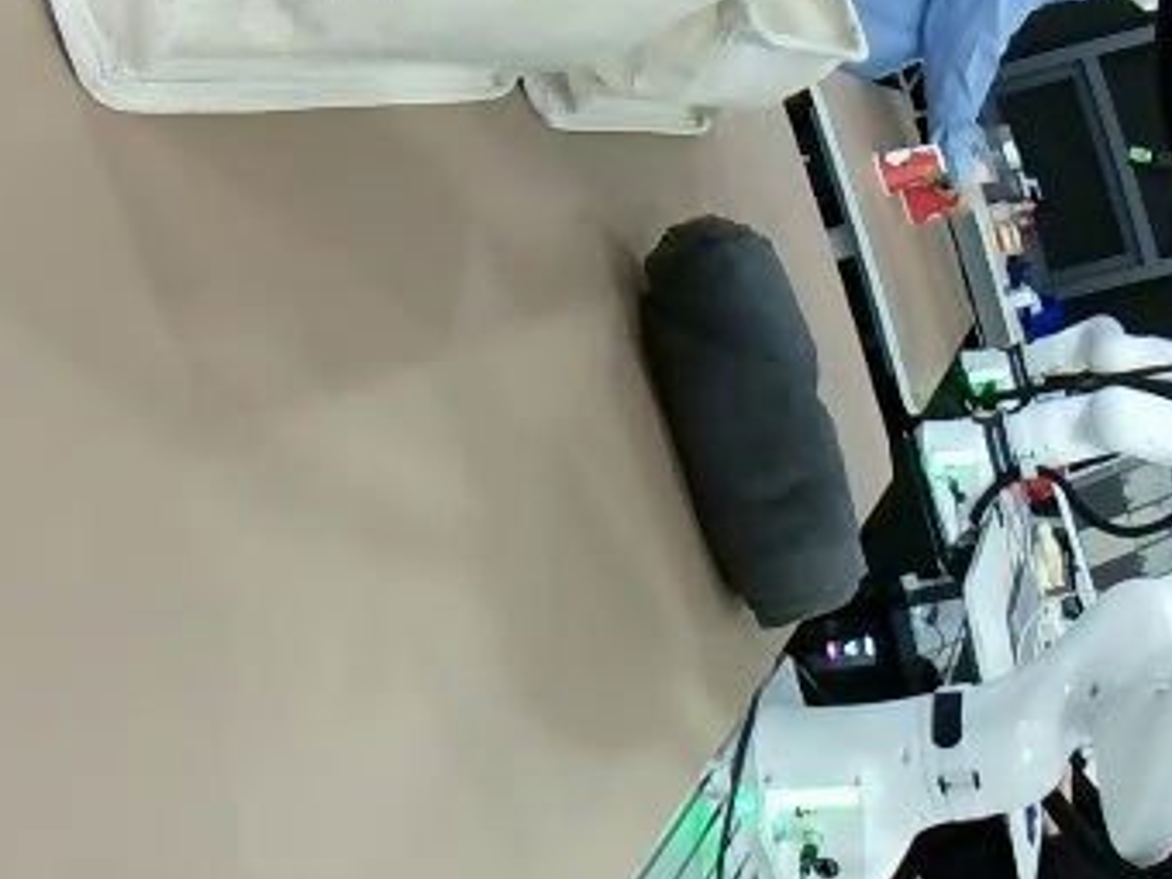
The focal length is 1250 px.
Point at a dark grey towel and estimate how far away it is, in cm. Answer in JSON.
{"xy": [732, 356], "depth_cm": 60.3}
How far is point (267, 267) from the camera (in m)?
0.372
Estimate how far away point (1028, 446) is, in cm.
197.5
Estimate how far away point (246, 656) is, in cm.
33.3
